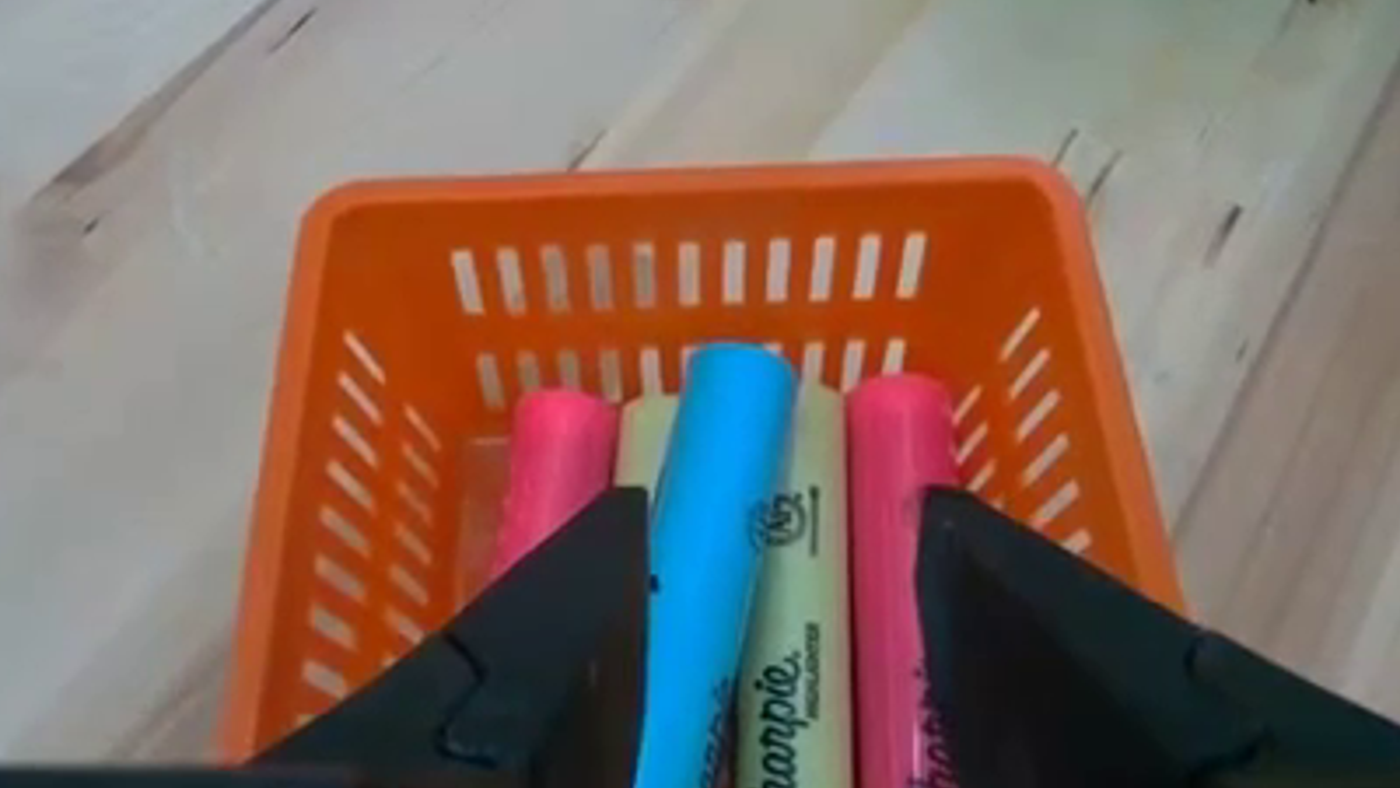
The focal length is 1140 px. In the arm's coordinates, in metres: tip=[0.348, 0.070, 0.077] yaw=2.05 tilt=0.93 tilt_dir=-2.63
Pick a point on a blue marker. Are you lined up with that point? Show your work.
Blue marker: pixel (698, 621)
Spot straight below the gripper: (779, 728)
Gap right in the picture ≈ -0.011 m
Gap up in the picture ≈ 0.010 m
Picture right, in the arm's axes = (cos(yaw), sin(yaw)) = (cos(2.05), sin(2.05)) = (-0.461, 0.887)
Picture up, in the arm's axes = (-sin(yaw), cos(yaw)) = (-0.887, -0.461)
Move = gap right * picture right + gap up * picture up = -0.011 * (-0.461, 0.887) + 0.010 * (-0.887, -0.461) = (-0.004, -0.014) m
New position = tip + move = (0.348, 0.070) + (-0.004, -0.014) = (0.344, 0.056) m
Length of the move = sqrt((-0.004)^2 + (-0.014)^2) = 0.015 m
Lined up (within 0.02 m)? 0.015 < 0.02, so yes
